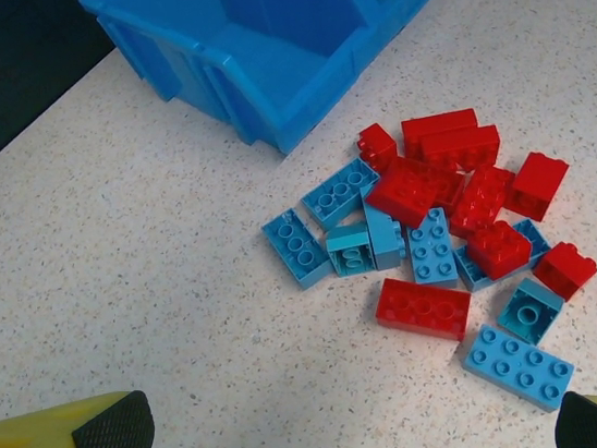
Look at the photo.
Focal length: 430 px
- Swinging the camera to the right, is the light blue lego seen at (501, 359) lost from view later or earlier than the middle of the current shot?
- later
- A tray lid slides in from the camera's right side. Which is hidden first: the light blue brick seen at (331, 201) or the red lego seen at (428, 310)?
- the red lego
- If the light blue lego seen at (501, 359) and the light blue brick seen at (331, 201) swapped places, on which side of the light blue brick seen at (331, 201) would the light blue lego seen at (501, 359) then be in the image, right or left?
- left
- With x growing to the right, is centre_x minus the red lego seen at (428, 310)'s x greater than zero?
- no
